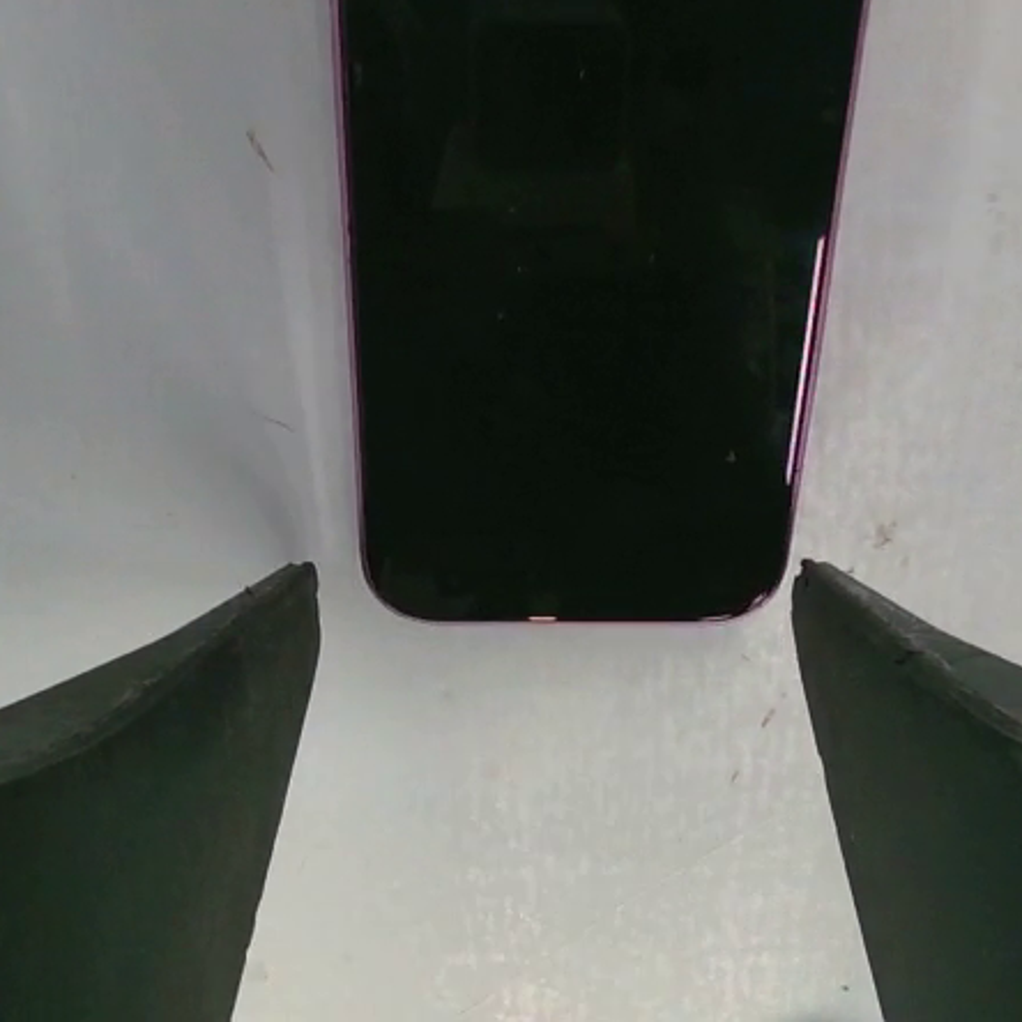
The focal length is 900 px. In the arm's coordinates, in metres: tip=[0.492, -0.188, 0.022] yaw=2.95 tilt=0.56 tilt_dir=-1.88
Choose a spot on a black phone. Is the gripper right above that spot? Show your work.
Black phone: at (597, 107)
Where the gripper would land: (549, 567)
Gap right in the picture ≈ 0.007 m
Gap up in the picture ≈ 0.073 m
Picture right, in the arm's axes = (cos(yaw), sin(yaw)) = (cos(2.95), sin(2.95)) = (-0.982, 0.190)
Picture up, in the arm's axes = (-sin(yaw), cos(yaw)) = (-0.190, -0.982)
Move = gap right * picture right + gap up * picture up = 0.007 * (-0.982, 0.190) + 0.073 * (-0.190, -0.982) = (-0.021, -0.070) m
Target = tip + move = (0.492, -0.188) + (-0.021, -0.070) = (0.471, -0.258) m
Length of the move = sqrt((-0.021)^2 + (-0.070)^2) = 0.073 m
Lined up (within 0.02 m)? 0.073 >= 0.02, so no
